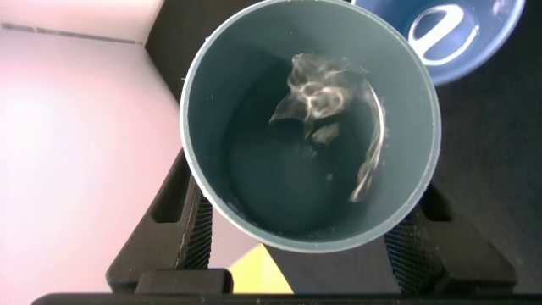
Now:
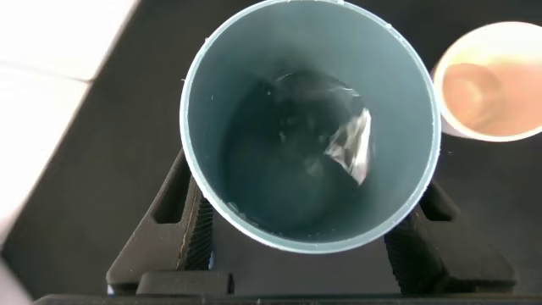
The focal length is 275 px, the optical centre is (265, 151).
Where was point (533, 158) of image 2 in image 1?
out of view
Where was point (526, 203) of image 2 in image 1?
out of view
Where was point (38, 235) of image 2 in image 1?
[184, 20]
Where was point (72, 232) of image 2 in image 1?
[228, 12]
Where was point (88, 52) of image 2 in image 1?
out of view
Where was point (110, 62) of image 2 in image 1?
out of view
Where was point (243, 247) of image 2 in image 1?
out of view
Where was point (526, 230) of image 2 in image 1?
out of view
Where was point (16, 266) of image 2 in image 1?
[158, 60]
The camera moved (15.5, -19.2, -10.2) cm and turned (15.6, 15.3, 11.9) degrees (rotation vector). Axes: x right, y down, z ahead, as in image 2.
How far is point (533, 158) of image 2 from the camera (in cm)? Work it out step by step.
Same point in image 1: out of view, so can't triangulate
Estimated depth ≈ 25.2 cm
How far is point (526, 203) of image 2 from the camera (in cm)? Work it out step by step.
Same point in image 1: out of view, so can't triangulate
Estimated depth ≈ 25.4 cm
